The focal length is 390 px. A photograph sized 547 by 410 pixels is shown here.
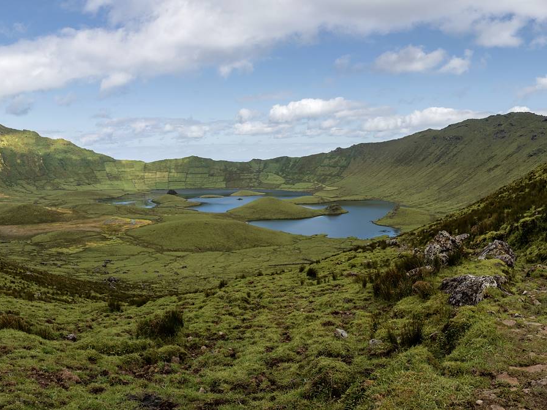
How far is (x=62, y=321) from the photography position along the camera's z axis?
25472 mm

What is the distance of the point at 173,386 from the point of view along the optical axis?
14.9 meters

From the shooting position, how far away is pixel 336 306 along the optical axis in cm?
2256

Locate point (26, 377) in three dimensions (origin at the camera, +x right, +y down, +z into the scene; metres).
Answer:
(-8.80, 6.17, 14.58)

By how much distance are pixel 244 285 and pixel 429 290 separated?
61.3ft

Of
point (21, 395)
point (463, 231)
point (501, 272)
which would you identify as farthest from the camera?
point (463, 231)

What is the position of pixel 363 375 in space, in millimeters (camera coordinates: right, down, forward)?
(3005, 5634, 12906)

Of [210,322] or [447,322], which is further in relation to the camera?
[210,322]

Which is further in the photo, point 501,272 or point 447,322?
point 501,272

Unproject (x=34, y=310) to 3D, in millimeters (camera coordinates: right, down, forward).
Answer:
(-16325, 7258, 27976)

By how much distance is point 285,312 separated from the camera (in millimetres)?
23506

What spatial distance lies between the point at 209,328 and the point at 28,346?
8.16 meters

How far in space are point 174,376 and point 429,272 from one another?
586 inches

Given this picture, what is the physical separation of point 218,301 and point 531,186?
36.8 metres

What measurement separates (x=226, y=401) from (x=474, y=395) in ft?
25.3

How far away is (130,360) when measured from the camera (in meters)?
17.3

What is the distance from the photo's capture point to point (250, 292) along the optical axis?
29.6 meters

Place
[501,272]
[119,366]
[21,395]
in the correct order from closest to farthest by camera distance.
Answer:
[21,395] → [119,366] → [501,272]

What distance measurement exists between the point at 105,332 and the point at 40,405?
30.5 ft

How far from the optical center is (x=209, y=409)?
12790mm

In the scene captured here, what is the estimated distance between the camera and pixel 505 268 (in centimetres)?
2064

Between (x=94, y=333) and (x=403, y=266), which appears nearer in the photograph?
(x=94, y=333)

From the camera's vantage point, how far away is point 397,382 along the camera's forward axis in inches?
443
